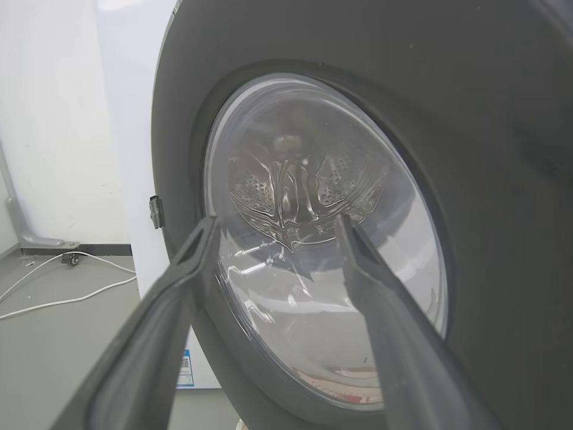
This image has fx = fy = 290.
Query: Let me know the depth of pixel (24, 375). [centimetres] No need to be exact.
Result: 66 cm or so.
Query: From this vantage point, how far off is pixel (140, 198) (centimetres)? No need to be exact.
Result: Somewhere near 44 cm.
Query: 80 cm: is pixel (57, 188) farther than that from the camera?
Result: yes
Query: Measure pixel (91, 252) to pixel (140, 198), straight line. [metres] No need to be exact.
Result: It comes to 0.88 m.
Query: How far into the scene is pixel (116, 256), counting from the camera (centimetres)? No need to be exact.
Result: 112 cm from the camera.
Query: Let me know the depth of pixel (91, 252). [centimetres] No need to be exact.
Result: 111 cm or so.
